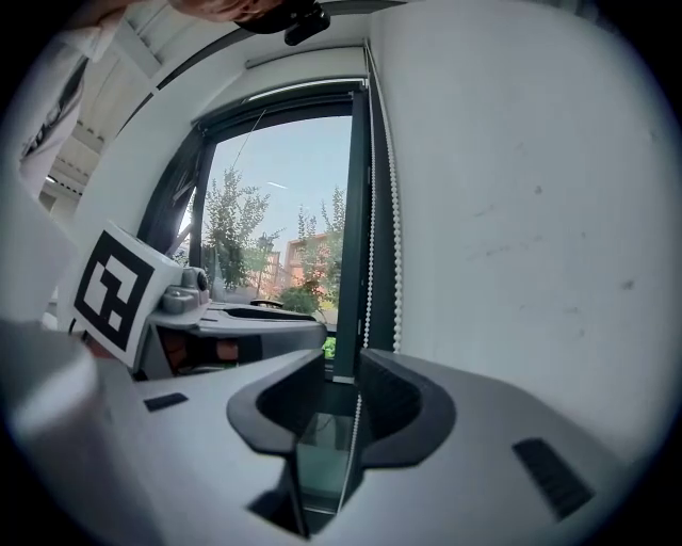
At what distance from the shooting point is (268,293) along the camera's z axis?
501 mm

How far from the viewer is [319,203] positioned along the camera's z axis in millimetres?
475

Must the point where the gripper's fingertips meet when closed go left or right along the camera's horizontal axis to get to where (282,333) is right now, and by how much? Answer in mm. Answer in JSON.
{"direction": "left", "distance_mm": 36}

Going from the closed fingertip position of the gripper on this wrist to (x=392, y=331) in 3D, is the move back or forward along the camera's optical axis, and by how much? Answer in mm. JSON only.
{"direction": "forward", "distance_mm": 82}

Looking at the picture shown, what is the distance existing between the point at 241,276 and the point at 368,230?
1.572 ft

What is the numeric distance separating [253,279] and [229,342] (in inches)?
18.75

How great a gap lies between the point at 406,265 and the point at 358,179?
0.194 metres

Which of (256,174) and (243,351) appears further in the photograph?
(256,174)

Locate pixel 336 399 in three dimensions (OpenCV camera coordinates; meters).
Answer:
(-0.008, 0.215, 0.223)

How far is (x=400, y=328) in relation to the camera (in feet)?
0.599

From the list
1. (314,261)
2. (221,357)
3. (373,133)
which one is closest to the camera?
(221,357)

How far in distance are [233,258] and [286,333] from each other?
1.778 feet

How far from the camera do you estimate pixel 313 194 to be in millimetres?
476

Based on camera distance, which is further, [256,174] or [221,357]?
[256,174]

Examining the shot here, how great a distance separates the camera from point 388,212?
0.729ft

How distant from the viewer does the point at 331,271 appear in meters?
0.474

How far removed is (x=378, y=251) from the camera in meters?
0.214

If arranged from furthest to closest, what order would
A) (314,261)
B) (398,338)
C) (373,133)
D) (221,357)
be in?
(314,261) → (373,133) → (398,338) → (221,357)

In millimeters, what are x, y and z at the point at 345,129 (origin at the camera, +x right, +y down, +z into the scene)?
(16, -484, 454)

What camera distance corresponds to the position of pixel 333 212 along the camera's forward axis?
0.470 metres

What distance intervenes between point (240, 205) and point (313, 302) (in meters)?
0.441

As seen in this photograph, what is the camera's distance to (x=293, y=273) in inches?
19.29

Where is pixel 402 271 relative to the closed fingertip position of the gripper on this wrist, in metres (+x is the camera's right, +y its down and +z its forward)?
(0.084, -0.050, 0.089)

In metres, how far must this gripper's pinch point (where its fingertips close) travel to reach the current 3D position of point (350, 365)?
0.144

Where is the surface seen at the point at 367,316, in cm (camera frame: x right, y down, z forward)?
(3.6, 6.5, 21.6)

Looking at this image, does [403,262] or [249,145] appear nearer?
[403,262]

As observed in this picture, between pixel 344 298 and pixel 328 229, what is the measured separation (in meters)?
0.287
